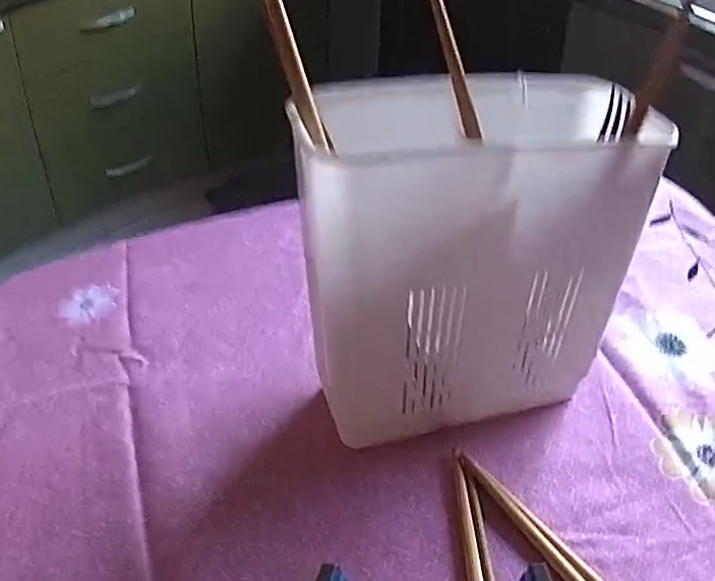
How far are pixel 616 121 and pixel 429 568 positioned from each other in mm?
212

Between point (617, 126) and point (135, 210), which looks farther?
point (135, 210)

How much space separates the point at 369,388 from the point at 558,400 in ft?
0.374

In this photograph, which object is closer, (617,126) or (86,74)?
(617,126)

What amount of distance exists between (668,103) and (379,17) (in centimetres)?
85.7

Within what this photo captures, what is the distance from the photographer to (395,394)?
0.902 ft

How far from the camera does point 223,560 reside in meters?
0.252

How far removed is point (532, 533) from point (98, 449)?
22.2 cm

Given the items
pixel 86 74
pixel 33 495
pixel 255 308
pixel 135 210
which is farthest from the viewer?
pixel 135 210

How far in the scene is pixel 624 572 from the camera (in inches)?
9.41

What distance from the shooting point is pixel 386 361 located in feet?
0.854

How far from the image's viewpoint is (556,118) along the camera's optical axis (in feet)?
0.861

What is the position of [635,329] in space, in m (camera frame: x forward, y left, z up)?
(0.365, -0.173, -0.019)

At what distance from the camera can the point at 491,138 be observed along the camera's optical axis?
0.261m

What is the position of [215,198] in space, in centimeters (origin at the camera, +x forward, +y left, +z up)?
(185.1, 42.8, 28.6)

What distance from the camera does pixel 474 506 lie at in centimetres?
26.8

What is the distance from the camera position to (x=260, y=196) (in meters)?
1.844

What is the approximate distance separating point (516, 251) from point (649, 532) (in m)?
0.148

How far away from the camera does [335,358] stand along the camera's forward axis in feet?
0.841

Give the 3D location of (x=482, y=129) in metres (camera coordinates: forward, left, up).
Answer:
(0.259, -0.051, 0.070)

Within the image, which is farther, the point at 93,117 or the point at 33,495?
the point at 93,117

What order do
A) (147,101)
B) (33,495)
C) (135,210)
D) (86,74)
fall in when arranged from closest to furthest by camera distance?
(33,495)
(86,74)
(147,101)
(135,210)

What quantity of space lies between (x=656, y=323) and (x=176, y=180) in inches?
65.61
